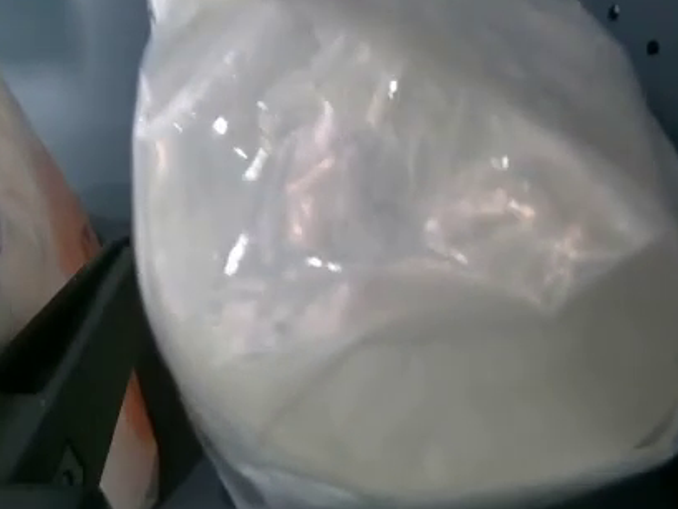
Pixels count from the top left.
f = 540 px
> Tell me the distance from the viewpoint to pixel (138,42). [millimeters] Just the number.
331
> Tell me the distance from the viewpoint to pixel (93,103). [millimeters] Just the number.
296
> Tell me the distance from the viewpoint to pixel (103,101). [millimeters] Just the number.
297
> Tell me the distance from the viewpoint to pixel (125,203). [millimeters] Just the number.
257
